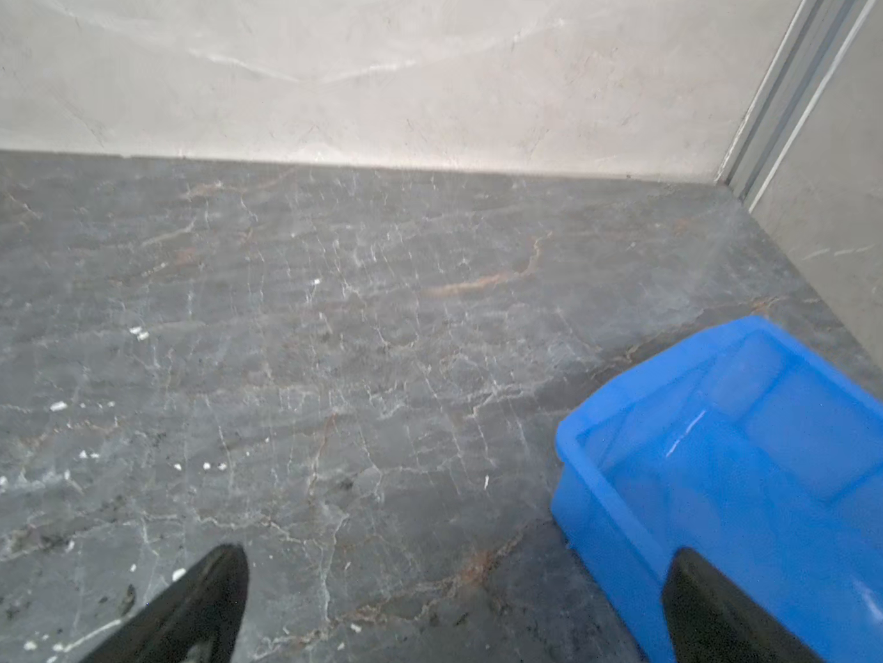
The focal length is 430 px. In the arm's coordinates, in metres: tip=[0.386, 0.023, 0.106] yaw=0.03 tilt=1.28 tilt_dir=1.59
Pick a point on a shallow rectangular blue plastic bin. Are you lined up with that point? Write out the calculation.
Shallow rectangular blue plastic bin: at (732, 453)
Where the gripper would land, going straight down: (443, 660)
Gap right in the image ≈ 0.147 m
Gap up in the image ≈ 0.081 m
Image right, in the arm's axes = (cos(yaw), sin(yaw)) = (cos(0.03), sin(0.03)) = (1.000, 0.030)
Image up, in the arm's axes = (-sin(yaw), cos(yaw)) = (-0.030, 1.000)
Move = gap right × image right + gap up × image up = 0.147 × (1.000, 0.030) + 0.081 × (-0.030, 1.000) = (0.145, 0.085) m
Goal = tip + move = (0.386, 0.023) + (0.145, 0.085) = (0.531, 0.108) m
Length of the move = √(0.145² + 0.085²) = 0.168 m
Lined up (within 0.02 m)? 0.168 ≥ 0.02, so no
